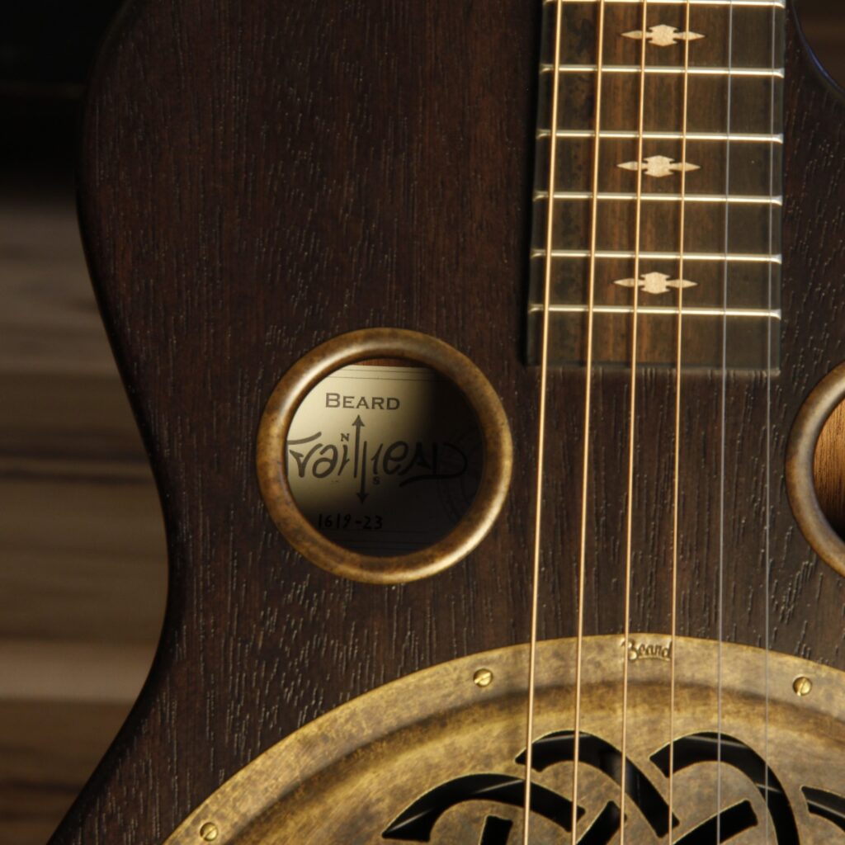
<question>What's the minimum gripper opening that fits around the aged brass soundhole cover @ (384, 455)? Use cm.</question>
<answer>5.9</answer>
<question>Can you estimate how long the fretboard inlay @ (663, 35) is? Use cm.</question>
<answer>1.8</answer>
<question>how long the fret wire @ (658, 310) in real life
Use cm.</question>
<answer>5.4</answer>
